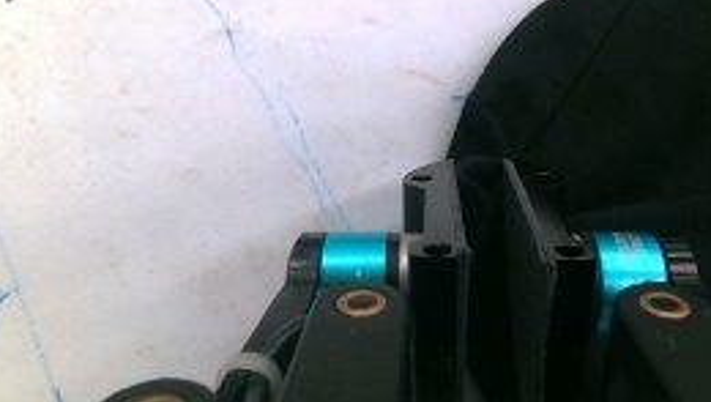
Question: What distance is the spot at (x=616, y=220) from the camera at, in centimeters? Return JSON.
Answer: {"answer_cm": 9.5}

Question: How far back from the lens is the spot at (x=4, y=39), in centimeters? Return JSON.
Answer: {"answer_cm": 13.0}

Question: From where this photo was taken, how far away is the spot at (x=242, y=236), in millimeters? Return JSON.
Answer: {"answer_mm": 114}

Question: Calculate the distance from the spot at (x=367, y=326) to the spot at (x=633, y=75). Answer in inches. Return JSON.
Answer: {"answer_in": 2.7}

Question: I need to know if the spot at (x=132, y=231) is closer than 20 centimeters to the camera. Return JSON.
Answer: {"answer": true}

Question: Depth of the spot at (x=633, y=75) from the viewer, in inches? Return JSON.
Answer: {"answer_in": 3.9}

